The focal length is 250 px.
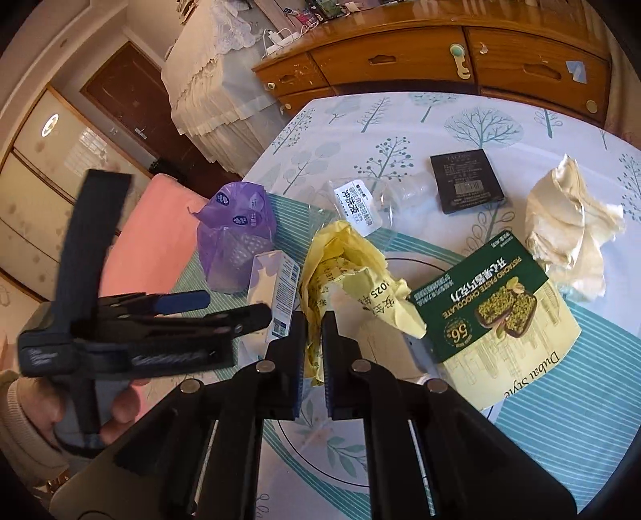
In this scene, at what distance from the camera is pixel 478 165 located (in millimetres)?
188

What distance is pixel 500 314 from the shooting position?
4.40 inches

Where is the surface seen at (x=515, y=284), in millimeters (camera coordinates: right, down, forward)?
(122, 20, 113)

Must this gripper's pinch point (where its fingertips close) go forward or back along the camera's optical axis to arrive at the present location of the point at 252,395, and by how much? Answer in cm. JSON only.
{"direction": "back", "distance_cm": 6.5}

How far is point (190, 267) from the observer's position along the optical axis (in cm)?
38.7

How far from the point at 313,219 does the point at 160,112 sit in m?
3.61

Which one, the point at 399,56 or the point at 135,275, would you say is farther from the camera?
the point at 135,275

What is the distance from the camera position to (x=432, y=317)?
138 millimetres

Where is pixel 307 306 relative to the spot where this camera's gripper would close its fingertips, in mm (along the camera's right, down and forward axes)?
(-5, -7, 3)

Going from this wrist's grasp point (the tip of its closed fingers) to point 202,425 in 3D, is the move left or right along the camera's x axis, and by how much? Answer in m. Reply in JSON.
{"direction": "left", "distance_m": 0.035}

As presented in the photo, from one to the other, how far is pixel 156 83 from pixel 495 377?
3.91 metres

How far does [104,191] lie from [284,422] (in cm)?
21.8

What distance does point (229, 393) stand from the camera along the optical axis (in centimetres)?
6.4

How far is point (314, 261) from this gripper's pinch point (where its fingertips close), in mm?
34

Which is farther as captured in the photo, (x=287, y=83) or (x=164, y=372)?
(x=287, y=83)

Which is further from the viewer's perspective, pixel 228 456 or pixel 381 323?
pixel 381 323

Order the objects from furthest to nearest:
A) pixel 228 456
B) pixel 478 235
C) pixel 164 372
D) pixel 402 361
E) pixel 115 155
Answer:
pixel 115 155 > pixel 478 235 > pixel 402 361 > pixel 164 372 > pixel 228 456

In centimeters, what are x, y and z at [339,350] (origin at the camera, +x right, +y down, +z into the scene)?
(1.0, 3.9, 9.3)

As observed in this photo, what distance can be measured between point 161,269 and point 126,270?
56.3 cm

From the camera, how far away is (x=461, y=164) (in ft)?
0.65

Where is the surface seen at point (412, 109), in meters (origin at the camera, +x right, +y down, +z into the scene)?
(0.139, -0.202, 0.286)

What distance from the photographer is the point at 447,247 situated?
0.603 ft

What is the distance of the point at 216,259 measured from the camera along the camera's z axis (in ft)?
0.80

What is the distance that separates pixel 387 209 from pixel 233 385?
0.684 ft

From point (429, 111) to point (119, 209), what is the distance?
34.9 cm

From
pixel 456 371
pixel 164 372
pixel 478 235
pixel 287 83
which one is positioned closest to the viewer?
pixel 164 372

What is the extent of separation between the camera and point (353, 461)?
5.42 inches
